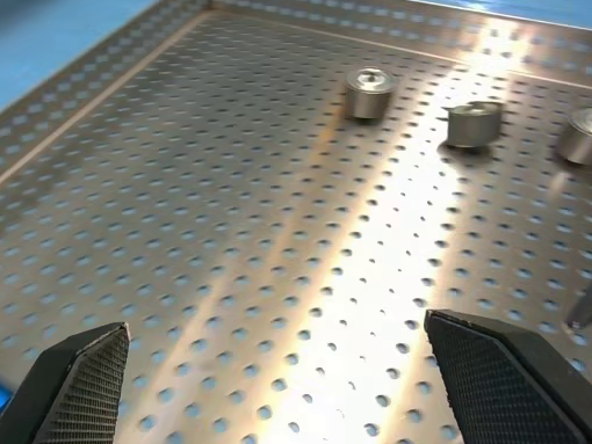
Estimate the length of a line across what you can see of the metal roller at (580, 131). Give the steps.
Physical size ≈ 3.8 cm
Edge pixels: (580, 109), (580, 164)
Size in pixels = 164 - 109 = 55 px
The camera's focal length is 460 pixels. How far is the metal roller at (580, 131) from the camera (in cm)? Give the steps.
Depth = focal length · physical size / size in pixels = 460 · 3.8 / 55 = 31.8 cm
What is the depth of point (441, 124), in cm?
35.1
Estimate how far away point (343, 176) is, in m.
0.317
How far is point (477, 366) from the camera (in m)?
0.085
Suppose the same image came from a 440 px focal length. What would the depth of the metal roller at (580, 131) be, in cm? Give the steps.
Depth = focal length · physical size / size in pixels = 440 · 3.8 / 55 = 30.4 cm
